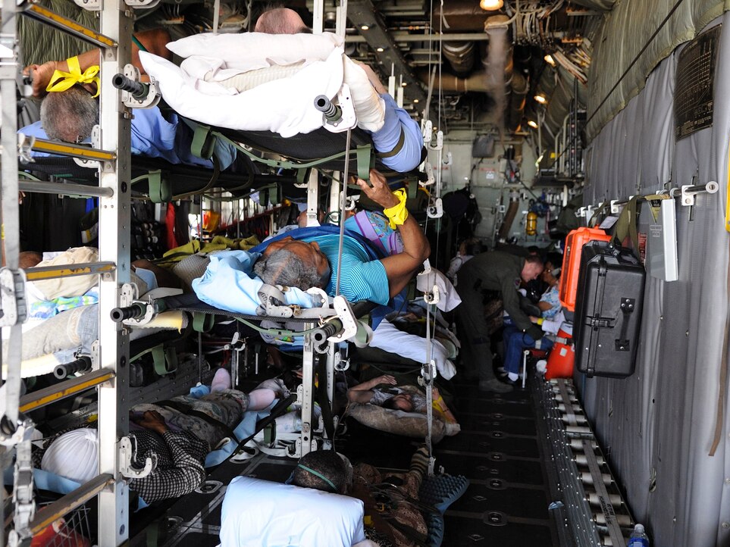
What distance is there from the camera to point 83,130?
2893 mm

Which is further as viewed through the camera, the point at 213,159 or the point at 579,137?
the point at 579,137

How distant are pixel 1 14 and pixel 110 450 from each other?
1732 millimetres

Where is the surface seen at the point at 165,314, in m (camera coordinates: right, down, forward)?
(-1.02, 0.21, 3.11)

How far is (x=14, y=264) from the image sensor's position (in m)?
1.73

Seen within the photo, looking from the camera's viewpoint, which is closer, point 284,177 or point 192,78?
point 192,78

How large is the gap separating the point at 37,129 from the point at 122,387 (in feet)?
4.70

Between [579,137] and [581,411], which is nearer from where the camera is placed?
[581,411]

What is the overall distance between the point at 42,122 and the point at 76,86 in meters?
0.25

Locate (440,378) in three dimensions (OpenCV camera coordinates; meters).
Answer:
(0.87, 1.22, 7.13)

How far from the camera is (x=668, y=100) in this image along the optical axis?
3.64 meters

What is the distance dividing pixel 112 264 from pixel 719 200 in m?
2.64

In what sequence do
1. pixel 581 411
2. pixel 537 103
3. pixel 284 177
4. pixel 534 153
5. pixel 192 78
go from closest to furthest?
pixel 192 78, pixel 284 177, pixel 581 411, pixel 537 103, pixel 534 153

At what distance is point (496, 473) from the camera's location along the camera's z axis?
5.33m

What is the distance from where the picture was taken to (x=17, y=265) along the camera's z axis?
1.75 m

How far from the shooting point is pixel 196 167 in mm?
3656

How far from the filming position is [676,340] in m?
3.29

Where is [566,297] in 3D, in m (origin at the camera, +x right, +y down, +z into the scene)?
(1.62, 0.19, 4.93)

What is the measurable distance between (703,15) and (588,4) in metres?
3.21

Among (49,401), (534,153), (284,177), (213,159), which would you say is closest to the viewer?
(49,401)

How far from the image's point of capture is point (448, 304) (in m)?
6.96

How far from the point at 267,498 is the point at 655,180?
117 inches

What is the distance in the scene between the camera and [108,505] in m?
2.60
